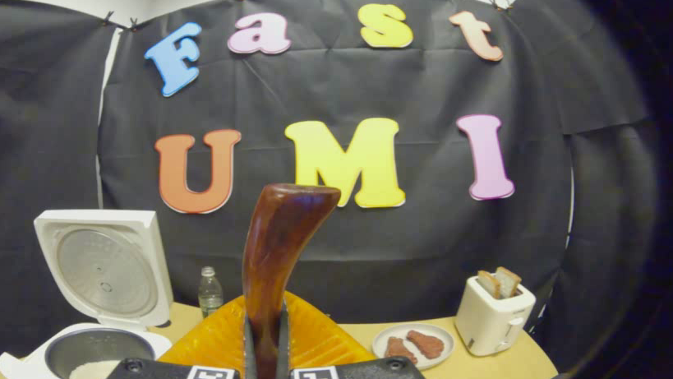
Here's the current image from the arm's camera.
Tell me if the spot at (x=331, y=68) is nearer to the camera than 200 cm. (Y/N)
Y.
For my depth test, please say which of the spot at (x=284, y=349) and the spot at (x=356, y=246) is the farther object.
The spot at (x=356, y=246).
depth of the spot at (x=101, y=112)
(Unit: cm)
About 69.6 cm.
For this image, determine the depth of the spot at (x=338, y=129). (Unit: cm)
About 81.3 cm.
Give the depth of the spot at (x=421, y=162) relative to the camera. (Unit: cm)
About 79.2 cm.
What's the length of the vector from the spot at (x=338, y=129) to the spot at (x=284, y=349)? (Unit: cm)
About 78.6 cm.
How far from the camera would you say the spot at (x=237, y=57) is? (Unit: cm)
About 79.4 cm.
